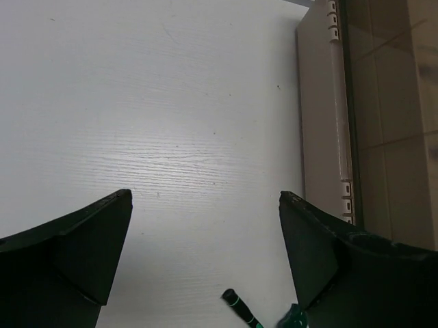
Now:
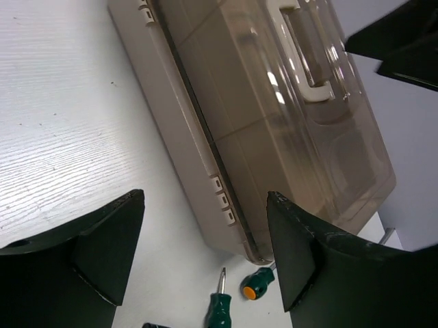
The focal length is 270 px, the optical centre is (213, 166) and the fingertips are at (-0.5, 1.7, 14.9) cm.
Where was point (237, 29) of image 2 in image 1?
[423, 59]
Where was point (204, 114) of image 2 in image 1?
[356, 125]
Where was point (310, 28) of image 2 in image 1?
out of view
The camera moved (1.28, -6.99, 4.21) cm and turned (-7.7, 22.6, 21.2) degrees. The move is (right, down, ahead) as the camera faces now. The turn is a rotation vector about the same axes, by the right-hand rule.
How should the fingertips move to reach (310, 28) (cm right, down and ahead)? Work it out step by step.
Same point in image 1: out of view, so can't triangulate
Estimated depth ≈ 28.7 cm
Right of the camera ≈ 10.4 cm
Down from the camera ≈ -14.9 cm
From the fingertips = (right, down, depth) − fingertips = (10.4, -14.9, 28.7) − (-0.5, 1.7, 14.9) = (10.9, -16.6, 13.8) cm
If I closed now, would that point be between the fingertips? no
